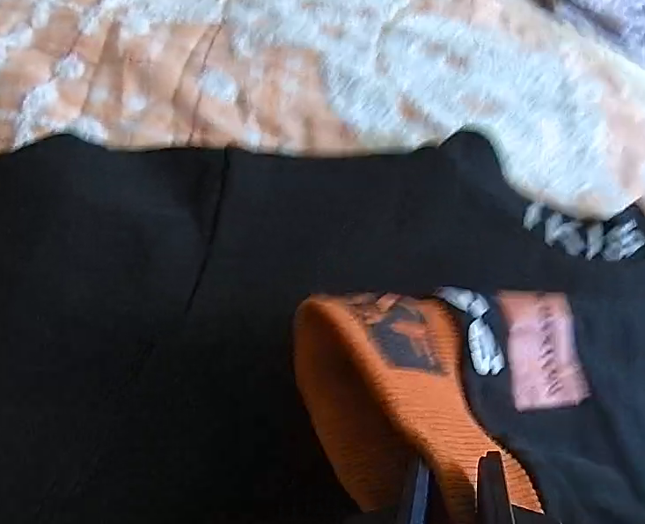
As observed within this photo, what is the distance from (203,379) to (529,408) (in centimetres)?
11.9

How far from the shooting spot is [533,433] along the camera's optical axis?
180 mm

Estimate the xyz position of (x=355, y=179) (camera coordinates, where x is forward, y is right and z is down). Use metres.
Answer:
(0.226, 0.013, -0.035)

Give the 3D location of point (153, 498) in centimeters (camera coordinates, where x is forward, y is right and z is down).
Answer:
(12.9, -4.7, 5.9)

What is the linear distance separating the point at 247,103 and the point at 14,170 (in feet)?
0.43

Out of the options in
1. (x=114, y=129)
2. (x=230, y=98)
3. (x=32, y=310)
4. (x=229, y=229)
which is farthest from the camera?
(x=230, y=98)

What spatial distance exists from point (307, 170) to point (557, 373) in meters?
0.13

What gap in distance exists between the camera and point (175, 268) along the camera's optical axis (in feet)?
0.57

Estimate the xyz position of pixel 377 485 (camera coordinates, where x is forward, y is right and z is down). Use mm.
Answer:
(131, 13, 57)

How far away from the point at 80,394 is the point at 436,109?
252mm

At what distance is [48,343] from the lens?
143 mm

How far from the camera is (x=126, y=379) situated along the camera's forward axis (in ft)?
0.48

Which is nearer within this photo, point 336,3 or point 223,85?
point 223,85

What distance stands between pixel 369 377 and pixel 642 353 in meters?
0.17

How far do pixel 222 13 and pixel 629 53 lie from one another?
555 mm

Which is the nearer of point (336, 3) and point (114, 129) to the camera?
point (114, 129)

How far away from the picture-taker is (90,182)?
16.7 cm

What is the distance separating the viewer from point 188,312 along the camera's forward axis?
16.7cm

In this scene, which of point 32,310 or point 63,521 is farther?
point 32,310

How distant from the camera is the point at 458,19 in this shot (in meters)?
0.42

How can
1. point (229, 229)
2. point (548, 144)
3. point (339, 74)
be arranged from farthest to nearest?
point (548, 144) → point (339, 74) → point (229, 229)

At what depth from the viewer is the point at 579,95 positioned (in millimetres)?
400

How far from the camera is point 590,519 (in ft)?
0.50
